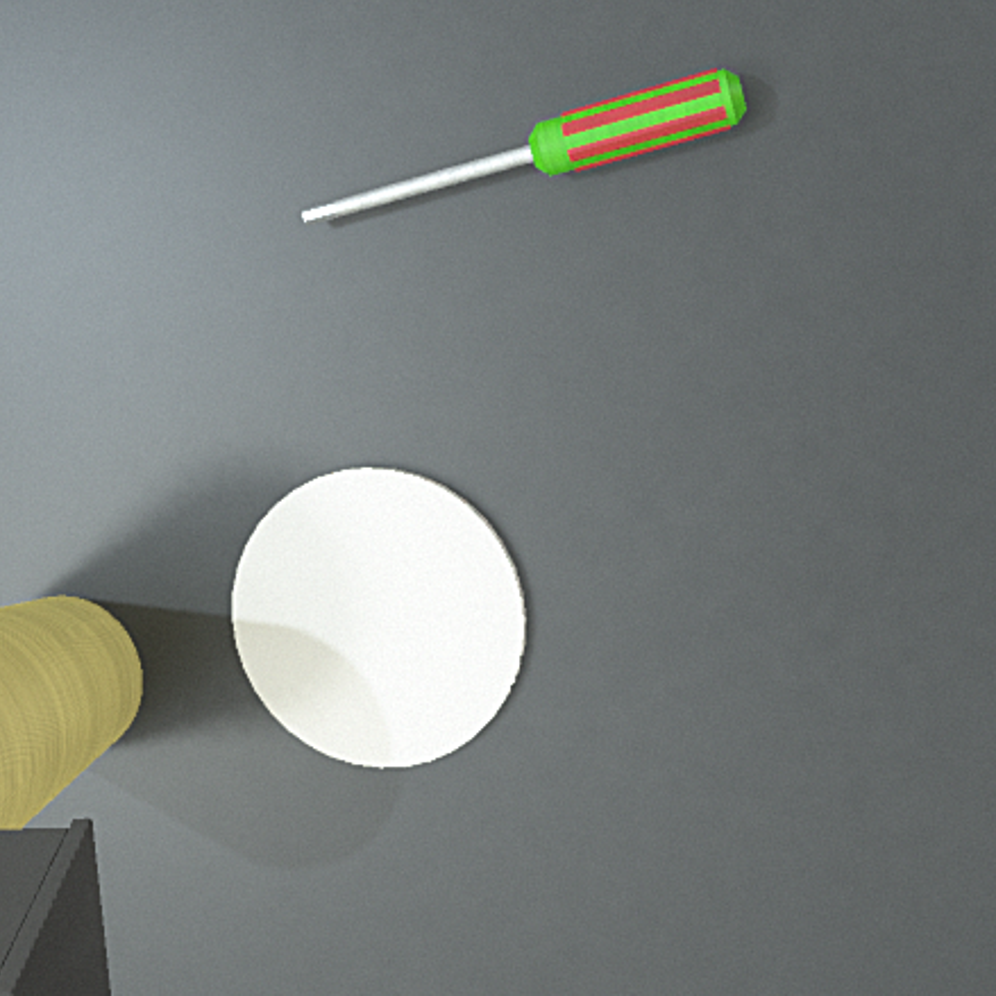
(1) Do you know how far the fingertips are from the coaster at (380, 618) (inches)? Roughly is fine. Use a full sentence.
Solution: The coaster at (380, 618) sits 12 in from the gripper's fingertips.
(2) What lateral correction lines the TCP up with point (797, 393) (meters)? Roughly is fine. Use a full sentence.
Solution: Measured sideways from the fingers, the position of point (797, 393) is 0.08 m right.
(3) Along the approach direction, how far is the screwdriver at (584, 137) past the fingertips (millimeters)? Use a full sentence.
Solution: The approach-axis offset between the TCP and the screwdriver at (584, 137) is 287 mm.
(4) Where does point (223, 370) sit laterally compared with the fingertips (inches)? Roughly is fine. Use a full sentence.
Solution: Laterally, point (223, 370) lies away from the gripper tips by 3 in left.
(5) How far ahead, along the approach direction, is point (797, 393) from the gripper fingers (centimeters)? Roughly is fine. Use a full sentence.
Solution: Moving straight along its axis, the tool tip reaches the level of point (797, 393) after 28 cm.
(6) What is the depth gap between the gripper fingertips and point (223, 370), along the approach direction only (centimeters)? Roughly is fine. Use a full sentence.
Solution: The approach depth from the fingertips to point (223, 370) is about 32 cm.
